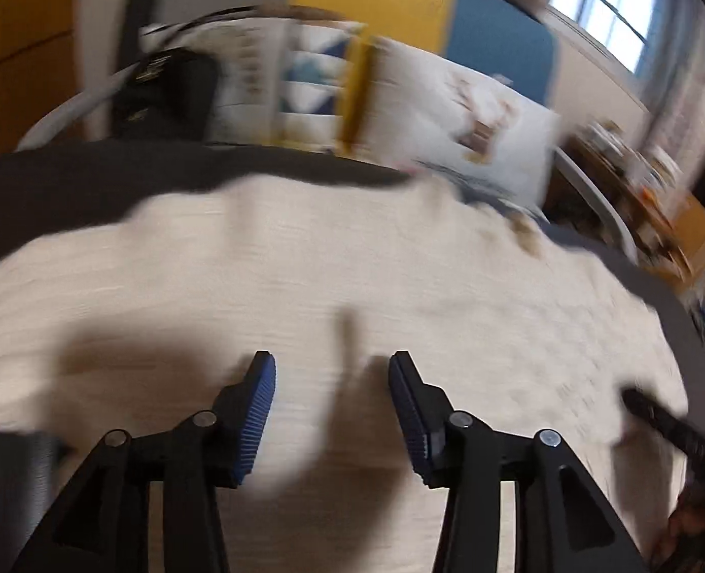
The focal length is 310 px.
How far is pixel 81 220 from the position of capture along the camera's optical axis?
17.7cm

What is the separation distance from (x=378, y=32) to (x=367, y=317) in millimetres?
713

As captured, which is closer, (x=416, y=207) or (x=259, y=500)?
(x=259, y=500)

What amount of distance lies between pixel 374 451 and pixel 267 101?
0.63 m

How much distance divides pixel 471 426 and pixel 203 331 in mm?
124

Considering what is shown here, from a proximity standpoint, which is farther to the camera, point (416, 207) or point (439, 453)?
point (416, 207)

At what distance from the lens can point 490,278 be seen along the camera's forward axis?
21.6cm

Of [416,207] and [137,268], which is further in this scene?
[416,207]

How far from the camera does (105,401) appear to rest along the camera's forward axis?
0.10m

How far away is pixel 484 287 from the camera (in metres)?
0.21

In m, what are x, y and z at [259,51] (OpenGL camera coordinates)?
(-0.176, 0.470, -0.475)

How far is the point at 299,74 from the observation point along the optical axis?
51.5 cm

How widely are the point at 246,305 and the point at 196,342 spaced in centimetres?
3.3

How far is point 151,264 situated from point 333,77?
0.59 metres

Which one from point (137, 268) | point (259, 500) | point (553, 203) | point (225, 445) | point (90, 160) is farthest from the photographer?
point (553, 203)

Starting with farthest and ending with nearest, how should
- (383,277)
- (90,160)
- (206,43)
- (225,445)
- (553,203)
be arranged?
(553,203), (206,43), (90,160), (383,277), (225,445)

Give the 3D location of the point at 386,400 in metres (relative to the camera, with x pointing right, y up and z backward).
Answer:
(0.017, -0.055, -0.143)

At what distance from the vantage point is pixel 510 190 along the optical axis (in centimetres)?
69.0

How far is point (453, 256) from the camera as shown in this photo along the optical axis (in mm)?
219

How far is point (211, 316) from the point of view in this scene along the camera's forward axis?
14.5 centimetres

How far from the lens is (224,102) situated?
20.94 inches

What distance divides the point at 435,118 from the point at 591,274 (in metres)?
0.47

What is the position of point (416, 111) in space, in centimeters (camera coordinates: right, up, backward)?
(14.1, 36.4, -57.6)
